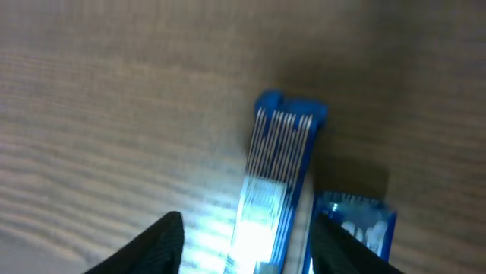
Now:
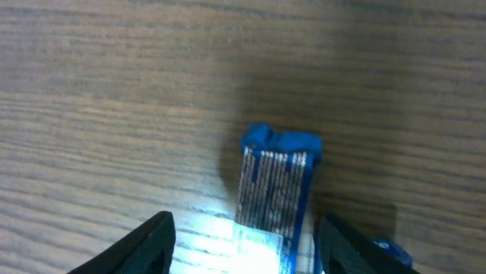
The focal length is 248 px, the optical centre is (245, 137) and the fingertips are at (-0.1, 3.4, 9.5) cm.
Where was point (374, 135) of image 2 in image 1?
[375, 106]
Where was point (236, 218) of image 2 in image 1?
[246, 170]
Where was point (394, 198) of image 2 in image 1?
[388, 164]
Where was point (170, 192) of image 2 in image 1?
[188, 150]
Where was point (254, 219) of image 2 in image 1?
[262, 171]
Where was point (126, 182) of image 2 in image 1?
[149, 139]
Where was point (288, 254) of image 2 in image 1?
[289, 203]
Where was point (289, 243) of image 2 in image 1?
[292, 191]
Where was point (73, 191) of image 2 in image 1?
[100, 144]
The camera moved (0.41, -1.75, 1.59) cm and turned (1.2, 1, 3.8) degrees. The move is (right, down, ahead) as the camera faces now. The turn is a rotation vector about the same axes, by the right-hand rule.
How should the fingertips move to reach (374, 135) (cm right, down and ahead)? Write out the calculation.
Same point in image 1: (375, 106)
Lens distortion: small
Without the rotation = (375, 106) rotated by (-1.2, -1, -3.8) degrees = (367, 103)
Disparity in y = 103 - 135 = -32 px
Pixels from centre = 103 - 137 = -34 px
Depth = (focal length * move down - pixels from centre * move ahead) / disparity = (248 * (-1.75) - (-34) * 1.59) / (-32) = (-434 - (-54.06)) / (-32) = -379.94 / (-32) = 11.9 cm
Right of the camera = (x - centre x) * depth / focal length = (374 - 245) * 11.9 / 248 = 6.2 cm
Down from the camera = (y - centre y) * depth / focal length = (135 - 137) * 11.9 / 248 = -0.1 cm
From the fingertips = (right, down, depth) - fingertips = (6.2, -0.1, 11.9) - (-0.1, 3.4, 9.5) = (6.3, -3.5, 2.4) cm
Would the fingertips close on that exact spot? no
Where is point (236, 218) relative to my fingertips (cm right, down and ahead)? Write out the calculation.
Same point in image 1: (246, 170)
Lens distortion: small
Without the rotation = (246, 170) rotated by (-1.2, -1, -3.8) degrees = (244, 175)
Disparity in y = 175 - 218 = -43 px
Pixels from centre = 175 - 137 = 38 px
Depth = (focal length * move down - pixels from centre * move ahead) / disparity = (248 * (-1.75) - 38 * 1.59) / (-43) = (-434 - 60.42) / (-43) = -494.42 / (-43) = 11.5 cm
Right of the camera = (x - centre x) * depth / focal length = (236 - 245) * 11.5 / 248 = -0.4 cm
Down from the camera = (y - centre y) * depth / focal length = (218 - 137) * 11.5 / 248 = 3.8 cm
From the fingertips = (right, down, depth) - fingertips = (-0.4, 3.8, 11.5) - (-0.1, 3.4, 9.5) = (-0.3, 0.4, 2.0) cm
Would the fingertips close on that exact spot? no
